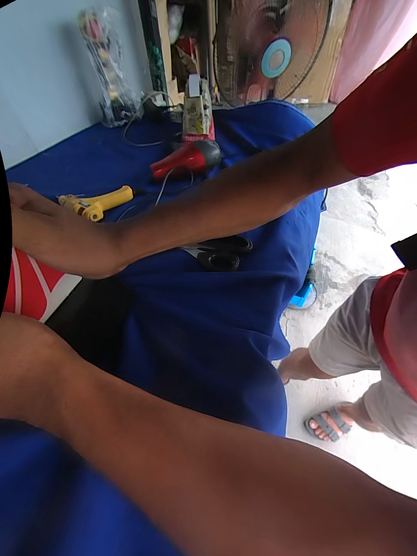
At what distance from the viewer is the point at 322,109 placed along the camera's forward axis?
5.919ft

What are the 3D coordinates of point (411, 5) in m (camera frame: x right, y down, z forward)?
(1.322, -1.770, 1.398)

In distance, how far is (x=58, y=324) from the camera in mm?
230

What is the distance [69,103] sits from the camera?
1.993ft

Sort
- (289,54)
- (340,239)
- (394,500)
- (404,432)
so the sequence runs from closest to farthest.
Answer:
(394,500) → (404,432) → (289,54) → (340,239)

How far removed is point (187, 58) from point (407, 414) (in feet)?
7.735

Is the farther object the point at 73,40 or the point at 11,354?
the point at 73,40

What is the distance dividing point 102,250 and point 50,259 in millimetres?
39

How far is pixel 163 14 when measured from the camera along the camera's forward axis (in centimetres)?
108.6

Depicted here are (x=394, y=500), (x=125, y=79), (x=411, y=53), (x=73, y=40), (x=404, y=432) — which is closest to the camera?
(x=394, y=500)

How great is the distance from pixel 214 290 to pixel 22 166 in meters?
0.579

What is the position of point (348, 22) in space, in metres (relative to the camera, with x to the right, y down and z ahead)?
(0.982, -1.787, 1.509)

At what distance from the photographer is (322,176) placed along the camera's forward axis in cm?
23.2

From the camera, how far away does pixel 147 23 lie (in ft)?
2.009

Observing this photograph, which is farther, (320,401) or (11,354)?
(320,401)

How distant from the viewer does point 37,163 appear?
53.5 cm

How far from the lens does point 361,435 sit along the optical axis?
0.909 m

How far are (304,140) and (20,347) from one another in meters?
0.312

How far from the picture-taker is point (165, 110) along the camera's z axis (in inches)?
26.99

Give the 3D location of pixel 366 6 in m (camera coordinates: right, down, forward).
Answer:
(1.097, -1.886, 1.498)

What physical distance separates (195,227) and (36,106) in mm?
636

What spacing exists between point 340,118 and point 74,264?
27.8 cm

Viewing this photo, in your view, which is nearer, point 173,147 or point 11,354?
point 11,354
